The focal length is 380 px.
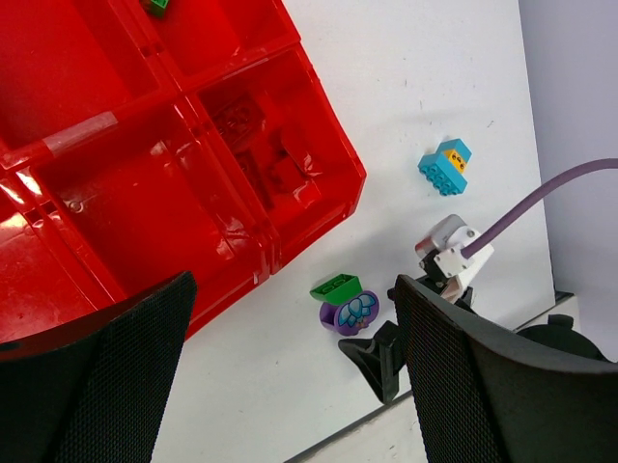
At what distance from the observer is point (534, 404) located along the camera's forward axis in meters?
0.059

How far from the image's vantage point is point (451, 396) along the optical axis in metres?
0.093

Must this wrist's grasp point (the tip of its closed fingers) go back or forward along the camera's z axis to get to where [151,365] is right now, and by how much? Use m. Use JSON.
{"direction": "back", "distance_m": 0.038}

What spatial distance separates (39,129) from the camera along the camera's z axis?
295mm

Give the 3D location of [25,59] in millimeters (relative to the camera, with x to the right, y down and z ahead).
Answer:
(-219, -136, 291)

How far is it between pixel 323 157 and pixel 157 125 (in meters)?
0.159

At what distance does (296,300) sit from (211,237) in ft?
0.385

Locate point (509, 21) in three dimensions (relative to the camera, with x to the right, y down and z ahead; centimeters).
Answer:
(32.7, -34.4, 60.5)

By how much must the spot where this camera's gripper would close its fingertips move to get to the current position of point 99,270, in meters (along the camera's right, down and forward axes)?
(-0.134, 0.007, 0.103)

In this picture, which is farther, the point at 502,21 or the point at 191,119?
the point at 502,21

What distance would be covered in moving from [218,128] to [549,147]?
0.600 meters

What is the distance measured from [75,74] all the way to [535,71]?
2.279ft

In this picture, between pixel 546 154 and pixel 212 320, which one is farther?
pixel 546 154

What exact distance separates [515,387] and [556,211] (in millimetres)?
749

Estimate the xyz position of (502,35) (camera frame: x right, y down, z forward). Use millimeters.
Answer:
(312, -318, 597)

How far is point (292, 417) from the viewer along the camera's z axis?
41.2 centimetres

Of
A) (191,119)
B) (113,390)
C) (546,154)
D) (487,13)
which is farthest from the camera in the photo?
(546,154)

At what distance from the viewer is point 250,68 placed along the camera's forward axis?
30.3 cm

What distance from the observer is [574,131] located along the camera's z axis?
626 millimetres

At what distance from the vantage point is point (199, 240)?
36.1cm

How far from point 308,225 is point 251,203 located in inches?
3.49

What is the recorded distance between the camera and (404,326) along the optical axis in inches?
5.39

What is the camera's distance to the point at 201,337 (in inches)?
14.31

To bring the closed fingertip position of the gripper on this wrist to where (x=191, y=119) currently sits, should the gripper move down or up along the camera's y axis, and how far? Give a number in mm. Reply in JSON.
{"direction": "up", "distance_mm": 104}

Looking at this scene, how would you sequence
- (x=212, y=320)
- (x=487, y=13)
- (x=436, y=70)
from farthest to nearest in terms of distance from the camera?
(x=487, y=13)
(x=436, y=70)
(x=212, y=320)

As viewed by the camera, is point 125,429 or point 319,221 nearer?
point 125,429

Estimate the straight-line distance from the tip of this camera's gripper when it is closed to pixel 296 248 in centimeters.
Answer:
21.7
